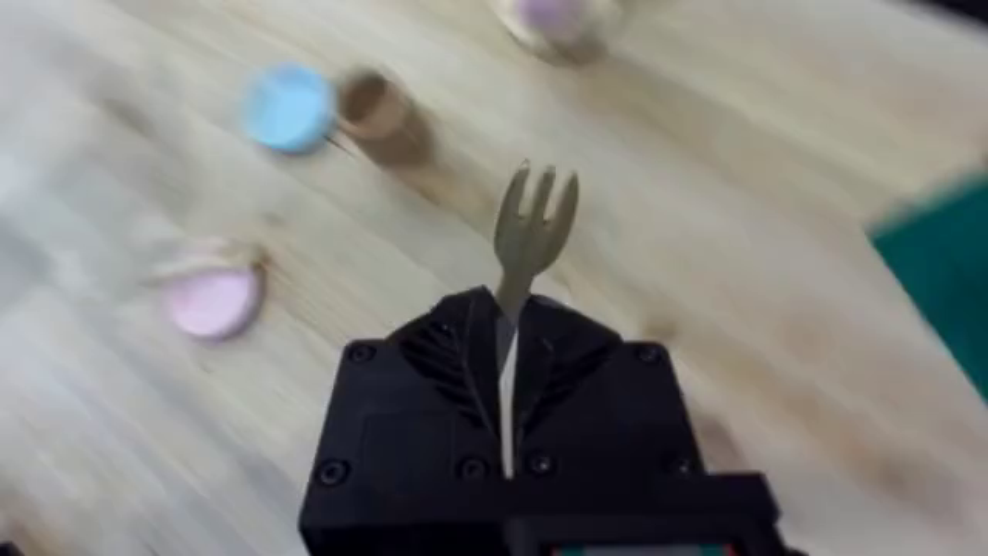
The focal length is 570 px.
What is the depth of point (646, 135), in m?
0.438
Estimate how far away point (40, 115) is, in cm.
54.8
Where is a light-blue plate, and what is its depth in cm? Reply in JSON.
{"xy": [289, 108], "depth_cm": 49.5}
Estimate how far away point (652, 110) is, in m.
0.442
